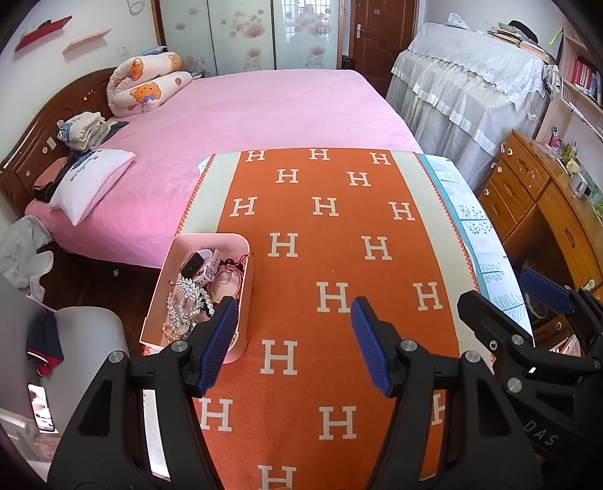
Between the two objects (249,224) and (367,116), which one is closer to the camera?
(249,224)

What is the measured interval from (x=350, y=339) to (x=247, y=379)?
0.457 ft

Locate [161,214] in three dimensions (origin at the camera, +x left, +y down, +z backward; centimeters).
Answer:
(41.0, -6.8, -62.2)

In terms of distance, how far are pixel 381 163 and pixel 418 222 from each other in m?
0.182

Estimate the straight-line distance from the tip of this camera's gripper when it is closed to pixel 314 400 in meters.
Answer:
0.186

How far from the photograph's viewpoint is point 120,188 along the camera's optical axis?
2.253 feet

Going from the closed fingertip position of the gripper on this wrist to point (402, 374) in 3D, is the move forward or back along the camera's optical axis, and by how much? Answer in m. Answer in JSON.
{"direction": "back", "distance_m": 0.066}

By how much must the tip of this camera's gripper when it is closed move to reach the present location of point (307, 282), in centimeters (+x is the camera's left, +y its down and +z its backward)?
(-1.6, 3.0, -19.3)

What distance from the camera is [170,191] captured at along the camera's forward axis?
25.89 inches

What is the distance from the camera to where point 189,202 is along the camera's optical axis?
0.429m

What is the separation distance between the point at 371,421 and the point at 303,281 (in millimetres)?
216

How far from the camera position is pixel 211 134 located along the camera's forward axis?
865 millimetres

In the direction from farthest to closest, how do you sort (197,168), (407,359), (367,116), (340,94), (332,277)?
(340,94), (367,116), (197,168), (332,277), (407,359)

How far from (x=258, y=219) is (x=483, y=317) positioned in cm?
36.2

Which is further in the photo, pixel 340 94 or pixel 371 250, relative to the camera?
pixel 340 94

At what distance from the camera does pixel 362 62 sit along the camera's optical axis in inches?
95.40

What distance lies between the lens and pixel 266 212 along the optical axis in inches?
16.08

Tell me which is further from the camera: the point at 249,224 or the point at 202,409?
the point at 249,224

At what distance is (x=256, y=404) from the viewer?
8.73 inches

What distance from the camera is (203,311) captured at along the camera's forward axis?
0.291 metres

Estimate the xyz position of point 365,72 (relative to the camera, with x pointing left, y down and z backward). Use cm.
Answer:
(-96.7, -229.1, -253.7)

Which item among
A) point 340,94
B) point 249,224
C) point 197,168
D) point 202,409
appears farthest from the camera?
point 340,94

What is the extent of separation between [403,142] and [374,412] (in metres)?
0.901

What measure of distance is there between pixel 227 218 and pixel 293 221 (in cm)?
11.8

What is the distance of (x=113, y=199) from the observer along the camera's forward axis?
2.130 ft

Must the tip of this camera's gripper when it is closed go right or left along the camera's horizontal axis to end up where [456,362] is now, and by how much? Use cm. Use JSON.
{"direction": "right", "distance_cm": 6.2}

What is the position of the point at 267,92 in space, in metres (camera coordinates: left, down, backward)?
(0.175, -0.868, -1.192)
